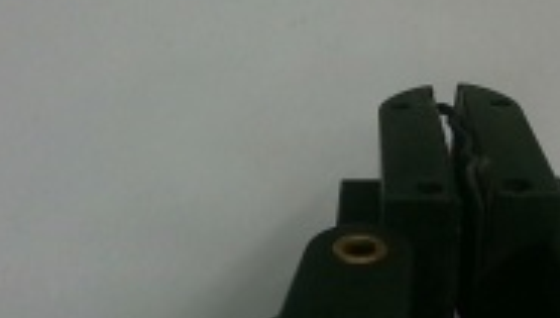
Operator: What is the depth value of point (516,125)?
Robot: Approximately 8.9 cm.
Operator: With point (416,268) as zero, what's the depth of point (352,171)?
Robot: Approximately 8.5 cm.
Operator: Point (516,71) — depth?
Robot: Approximately 16.9 cm.
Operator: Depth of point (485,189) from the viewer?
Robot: Approximately 7.8 cm.
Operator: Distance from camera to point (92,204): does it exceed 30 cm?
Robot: No.
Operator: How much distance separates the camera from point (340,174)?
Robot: Approximately 16.3 cm.
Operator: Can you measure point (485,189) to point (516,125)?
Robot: Approximately 1.6 cm.
